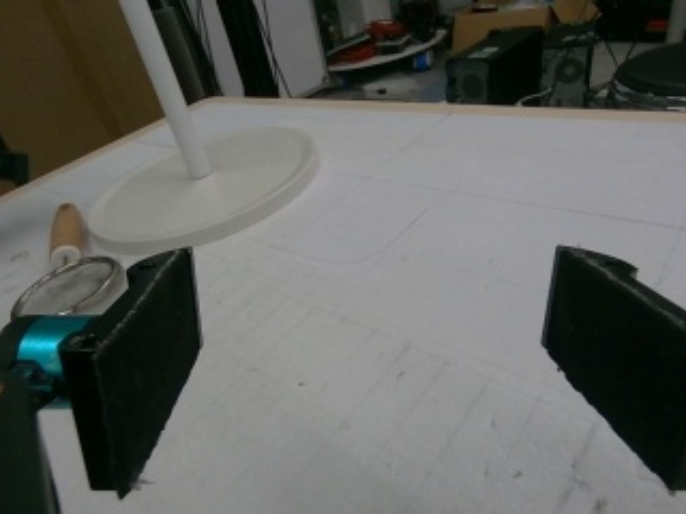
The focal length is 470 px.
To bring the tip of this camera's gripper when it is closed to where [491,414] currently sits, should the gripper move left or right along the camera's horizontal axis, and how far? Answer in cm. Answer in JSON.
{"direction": "right", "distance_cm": 5.2}

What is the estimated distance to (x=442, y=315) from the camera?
226 mm

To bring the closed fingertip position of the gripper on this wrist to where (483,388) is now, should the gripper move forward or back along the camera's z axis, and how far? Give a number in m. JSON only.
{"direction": "forward", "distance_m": 0.076}

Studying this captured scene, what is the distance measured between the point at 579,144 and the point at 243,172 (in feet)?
0.855

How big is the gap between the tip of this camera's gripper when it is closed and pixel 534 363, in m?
0.117

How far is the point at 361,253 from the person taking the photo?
0.925ft

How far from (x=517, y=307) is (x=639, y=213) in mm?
101

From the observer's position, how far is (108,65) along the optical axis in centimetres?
182.0

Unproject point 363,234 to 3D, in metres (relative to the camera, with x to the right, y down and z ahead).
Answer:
(0.013, -0.014, 0.299)

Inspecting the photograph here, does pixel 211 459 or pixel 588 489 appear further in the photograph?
pixel 211 459

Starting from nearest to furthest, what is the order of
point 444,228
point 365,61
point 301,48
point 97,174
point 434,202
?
point 444,228 → point 434,202 → point 97,174 → point 301,48 → point 365,61

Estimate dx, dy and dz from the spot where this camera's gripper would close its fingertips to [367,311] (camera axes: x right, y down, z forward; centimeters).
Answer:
(0.8, 2.1, 12.7)

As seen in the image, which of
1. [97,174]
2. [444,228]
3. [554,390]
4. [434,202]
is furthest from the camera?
[97,174]

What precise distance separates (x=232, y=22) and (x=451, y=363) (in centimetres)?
142.6

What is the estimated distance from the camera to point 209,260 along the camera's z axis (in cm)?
31.2

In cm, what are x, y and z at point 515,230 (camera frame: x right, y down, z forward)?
(9.8, -1.5, 27.0)

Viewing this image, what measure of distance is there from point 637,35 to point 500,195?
2.753 m

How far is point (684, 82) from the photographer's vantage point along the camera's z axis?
2.889 ft

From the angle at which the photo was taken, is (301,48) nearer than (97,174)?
No

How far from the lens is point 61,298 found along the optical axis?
0.307 m

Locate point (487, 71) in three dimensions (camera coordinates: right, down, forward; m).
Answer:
(0.479, -0.617, 1.565)

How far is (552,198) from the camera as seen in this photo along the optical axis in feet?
0.946

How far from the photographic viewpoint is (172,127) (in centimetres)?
38.4

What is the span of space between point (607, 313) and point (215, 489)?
154mm

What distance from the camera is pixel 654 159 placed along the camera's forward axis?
300mm

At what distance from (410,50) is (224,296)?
293.9cm

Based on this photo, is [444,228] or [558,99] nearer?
[444,228]
